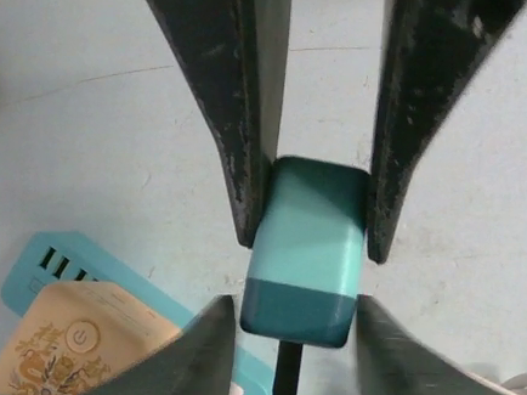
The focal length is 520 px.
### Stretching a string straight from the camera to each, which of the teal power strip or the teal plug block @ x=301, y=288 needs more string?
the teal power strip

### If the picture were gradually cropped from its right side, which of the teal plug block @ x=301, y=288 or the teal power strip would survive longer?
the teal power strip

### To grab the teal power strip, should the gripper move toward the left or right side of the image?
left

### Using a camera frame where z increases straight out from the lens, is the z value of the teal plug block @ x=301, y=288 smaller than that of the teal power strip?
yes

